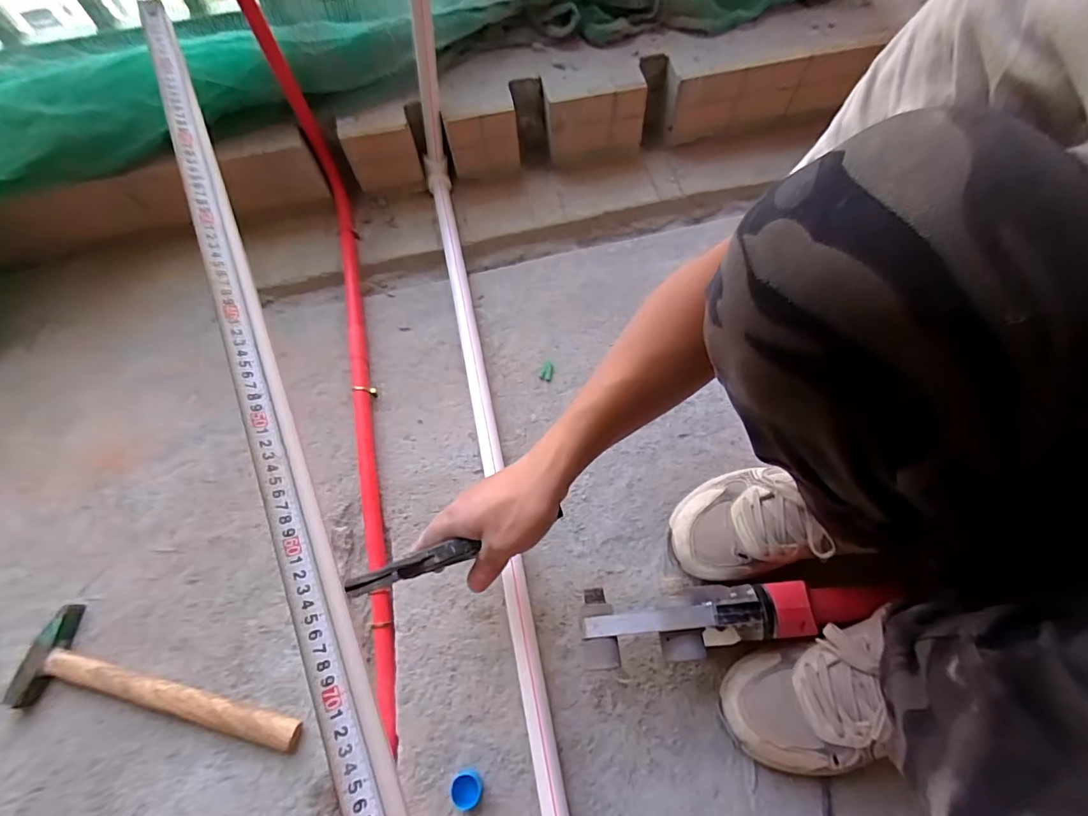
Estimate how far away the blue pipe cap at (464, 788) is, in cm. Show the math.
Endpoints: (466, 769), (466, 813)
Physical size ≈ 4.2 cm
Size in the image = 813 - 769 = 44 px
Focal length ≈ 500 px
Distance = focal length × physical size / size in the image = 500 × 4.2 / 44 = 47.7 cm
